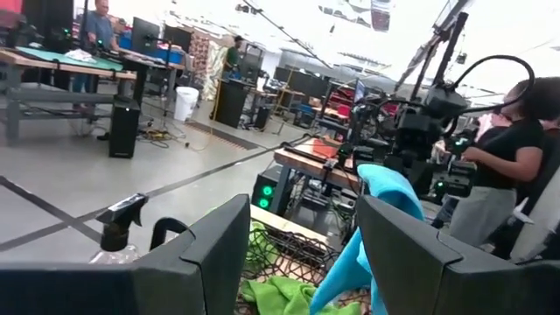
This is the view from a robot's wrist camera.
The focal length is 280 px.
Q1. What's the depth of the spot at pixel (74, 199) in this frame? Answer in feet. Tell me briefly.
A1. Its depth is about 7.6 ft.

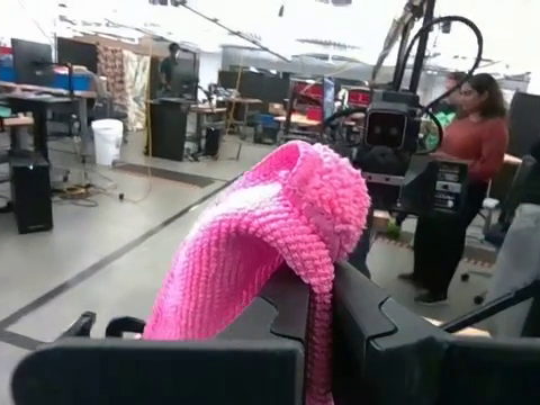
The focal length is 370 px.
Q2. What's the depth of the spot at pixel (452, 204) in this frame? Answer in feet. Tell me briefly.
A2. Its depth is about 1.3 ft.

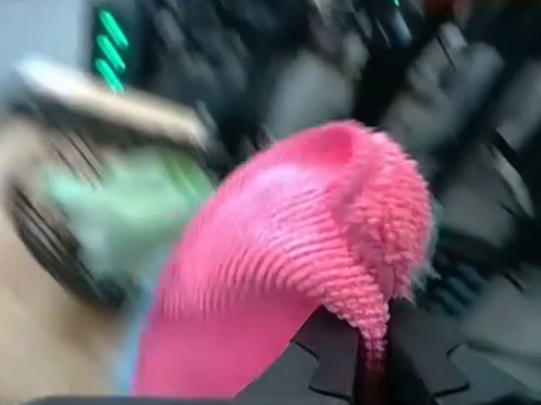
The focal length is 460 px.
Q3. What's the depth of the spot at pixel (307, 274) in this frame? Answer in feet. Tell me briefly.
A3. Its depth is about 0.3 ft.

